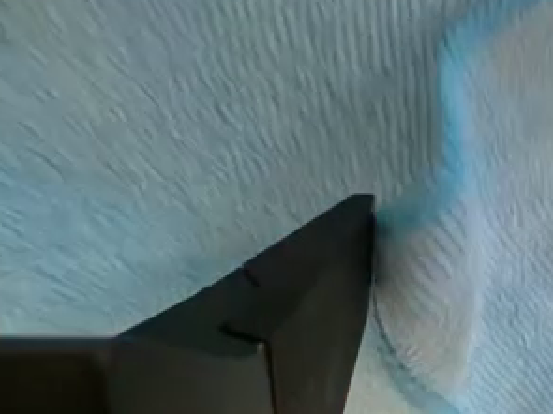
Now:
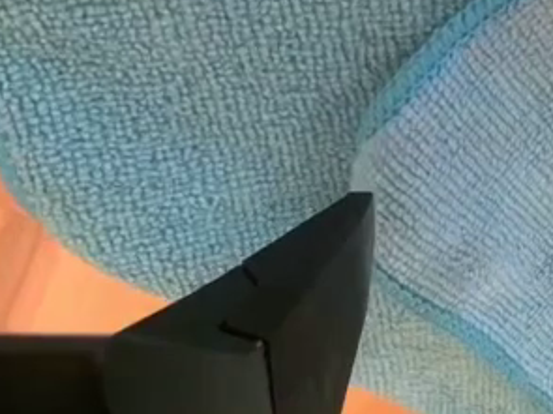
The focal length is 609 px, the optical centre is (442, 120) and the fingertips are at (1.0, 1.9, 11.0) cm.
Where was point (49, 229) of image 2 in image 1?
out of view
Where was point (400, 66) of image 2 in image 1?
[334, 116]
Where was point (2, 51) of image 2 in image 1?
out of view
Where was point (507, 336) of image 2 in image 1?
[447, 383]
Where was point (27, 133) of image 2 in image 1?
out of view
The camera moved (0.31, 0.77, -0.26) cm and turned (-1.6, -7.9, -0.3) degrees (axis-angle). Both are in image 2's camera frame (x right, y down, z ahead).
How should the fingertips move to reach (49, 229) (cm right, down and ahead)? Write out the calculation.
In image 1: out of view, so can't triangulate
Depth ≈ 12.0 cm
Right of the camera = (x − centre x) × depth / focal length = (49 − 442) × 12.0 / 609 = -7.7 cm
Down from the camera = (y − centre y) × depth / focal length = (229 − 120) × 12.0 / 609 = 2.1 cm
From the fingertips = (right, down, depth) − fingertips = (-7.7, 2.1, 12.0) − (1.0, 1.9, 11.0) = (-8.7, 0.2, 1.0) cm
Between the fingers? no
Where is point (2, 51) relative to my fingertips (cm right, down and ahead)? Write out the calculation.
In image 1: out of view, so can't triangulate
Depth ≈ 10.2 cm
Right of the camera = (x − centre x) × depth / focal length = (2 − 442) × 10.2 / 609 = -7.4 cm
Down from the camera = (y − centre y) × depth / focal length = (51 − 120) × 10.2 / 609 = -1.2 cm
From the fingertips = (right, down, depth) − fingertips = (-7.4, -1.2, 10.2) − (1.0, 1.9, 11.0) = (-8.4, -3.1, -0.8) cm
Between the fingers? no
